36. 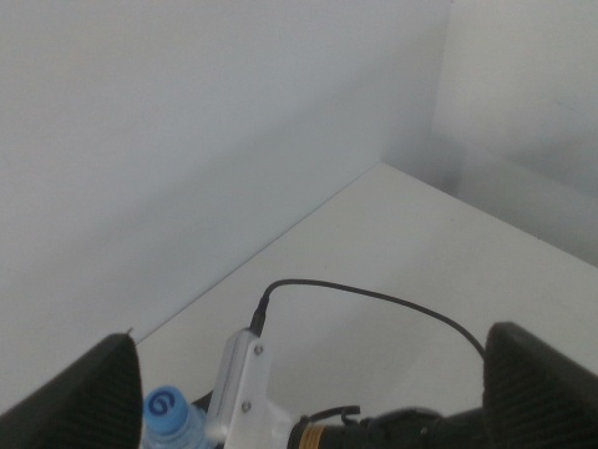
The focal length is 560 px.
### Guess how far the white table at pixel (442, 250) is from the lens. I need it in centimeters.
76

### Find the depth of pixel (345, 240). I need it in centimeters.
79

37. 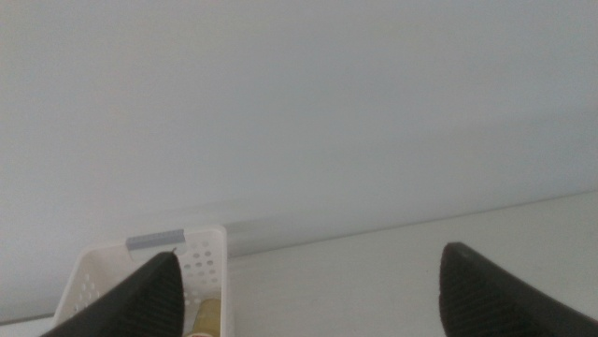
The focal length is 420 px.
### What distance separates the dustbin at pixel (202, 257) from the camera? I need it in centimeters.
56

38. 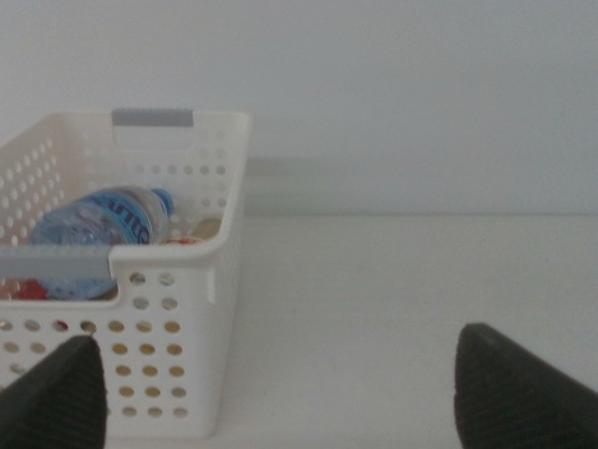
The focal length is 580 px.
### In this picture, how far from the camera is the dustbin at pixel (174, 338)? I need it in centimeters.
30

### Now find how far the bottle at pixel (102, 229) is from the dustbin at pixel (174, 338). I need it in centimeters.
12

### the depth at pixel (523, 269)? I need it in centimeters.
57

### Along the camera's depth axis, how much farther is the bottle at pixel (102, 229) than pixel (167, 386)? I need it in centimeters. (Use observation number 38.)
7

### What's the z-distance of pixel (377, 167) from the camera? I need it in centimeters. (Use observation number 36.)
90

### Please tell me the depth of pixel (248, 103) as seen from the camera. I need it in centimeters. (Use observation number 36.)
63

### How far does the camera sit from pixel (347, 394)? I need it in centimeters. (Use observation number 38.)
40

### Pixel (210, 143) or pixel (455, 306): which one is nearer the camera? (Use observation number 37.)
pixel (455, 306)

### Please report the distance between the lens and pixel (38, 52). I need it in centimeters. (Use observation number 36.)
43

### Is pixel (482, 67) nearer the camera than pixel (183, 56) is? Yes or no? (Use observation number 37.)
no

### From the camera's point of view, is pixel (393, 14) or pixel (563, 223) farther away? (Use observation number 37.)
pixel (563, 223)

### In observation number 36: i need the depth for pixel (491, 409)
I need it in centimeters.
12

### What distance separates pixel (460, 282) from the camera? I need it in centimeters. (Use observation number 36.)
71

